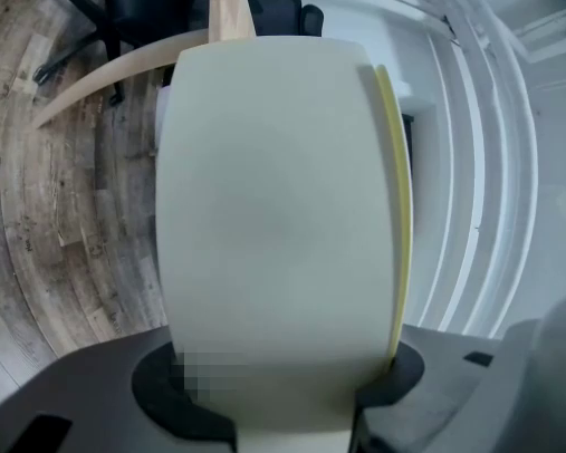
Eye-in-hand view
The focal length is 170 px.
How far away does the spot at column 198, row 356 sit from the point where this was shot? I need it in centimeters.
5.9
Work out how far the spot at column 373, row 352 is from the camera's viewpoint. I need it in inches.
2.4
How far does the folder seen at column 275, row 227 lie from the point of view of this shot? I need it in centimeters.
6.0
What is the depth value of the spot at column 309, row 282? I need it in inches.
2.4
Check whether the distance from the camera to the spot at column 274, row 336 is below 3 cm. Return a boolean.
False
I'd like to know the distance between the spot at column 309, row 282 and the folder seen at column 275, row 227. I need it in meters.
0.024
